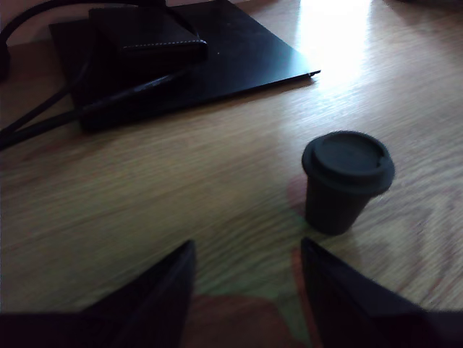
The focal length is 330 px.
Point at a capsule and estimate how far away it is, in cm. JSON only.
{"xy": [346, 181], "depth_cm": 12.3}
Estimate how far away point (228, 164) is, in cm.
18.4
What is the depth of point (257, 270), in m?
0.14
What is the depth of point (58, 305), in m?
0.12
